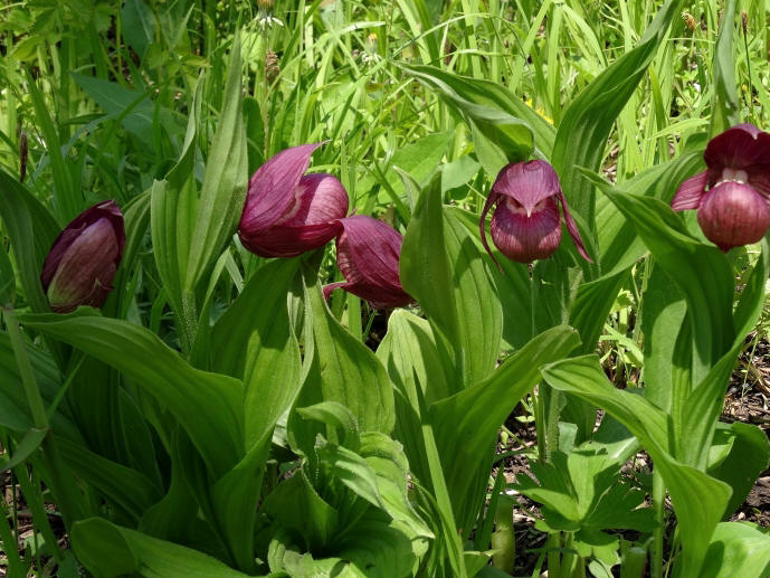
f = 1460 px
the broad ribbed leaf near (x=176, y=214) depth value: 852 millimeters
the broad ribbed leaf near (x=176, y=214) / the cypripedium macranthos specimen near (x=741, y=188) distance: 323 millimeters
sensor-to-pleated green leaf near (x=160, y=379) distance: 823 millimeters
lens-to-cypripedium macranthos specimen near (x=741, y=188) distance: 801 millimeters
